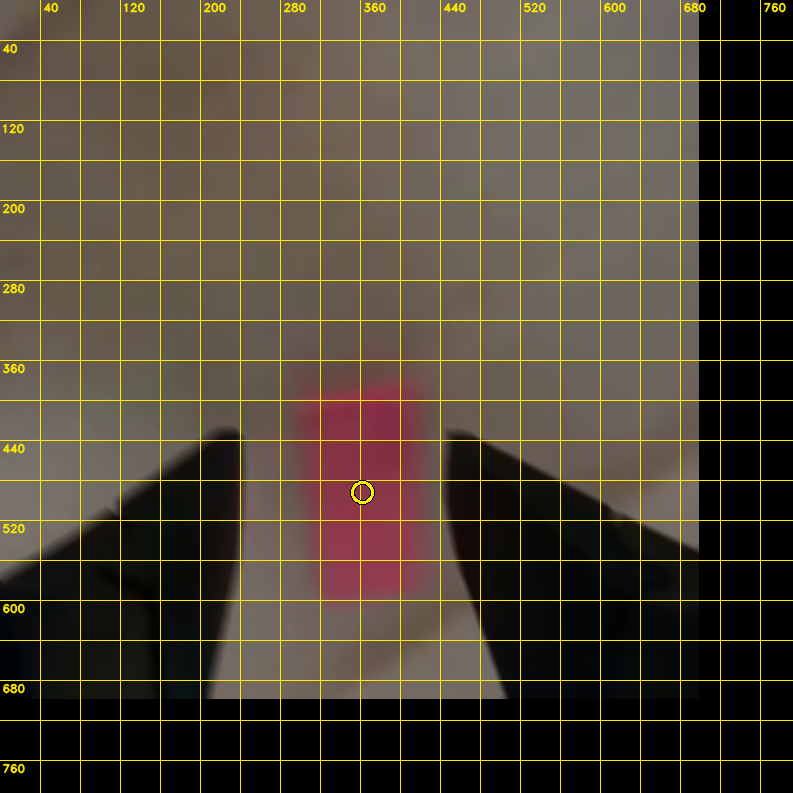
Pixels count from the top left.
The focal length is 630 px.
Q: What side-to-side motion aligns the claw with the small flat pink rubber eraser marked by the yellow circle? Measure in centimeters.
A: About 0.4 centimetres to the right.
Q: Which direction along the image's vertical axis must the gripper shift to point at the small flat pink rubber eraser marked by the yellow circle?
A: It has to go down to point at the small flat pink rubber eraser marked by the yellow circle.
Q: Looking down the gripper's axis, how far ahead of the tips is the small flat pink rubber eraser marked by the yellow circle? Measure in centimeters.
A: 1.4 centimetres ahead.
